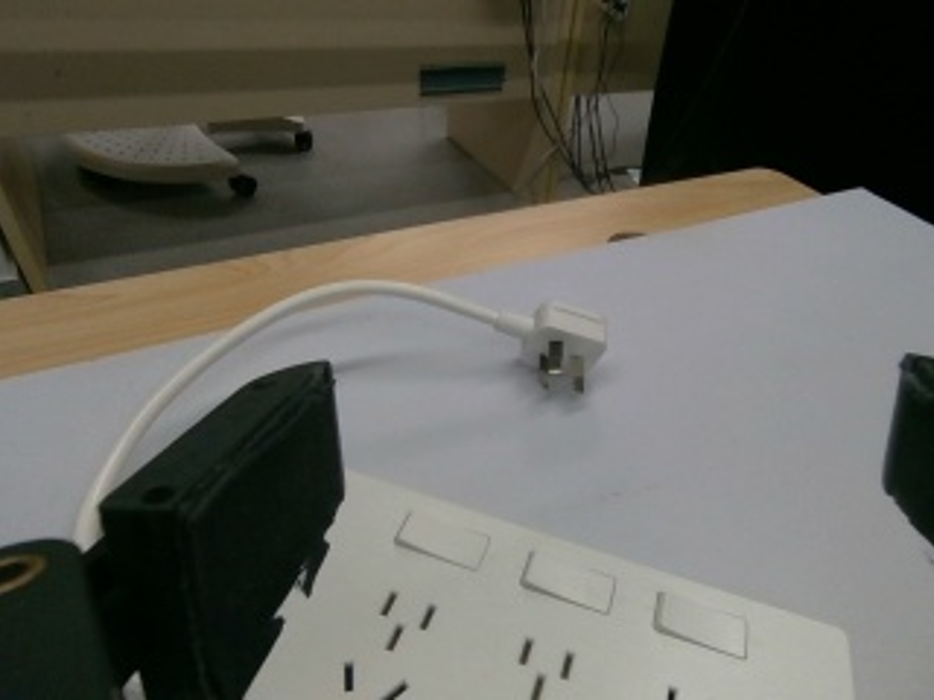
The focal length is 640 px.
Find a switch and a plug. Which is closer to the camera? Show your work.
Switch: pixel (690, 619), depth ≈ 20.1 cm
Plug: pixel (561, 336), depth ≈ 29.5 cm
Depths: 20.1 < 29.5
Answer: switch
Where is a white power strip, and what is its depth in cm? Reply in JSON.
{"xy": [465, 608], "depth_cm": 19.4}
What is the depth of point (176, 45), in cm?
112.9
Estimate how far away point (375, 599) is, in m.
0.19
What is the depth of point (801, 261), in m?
0.45
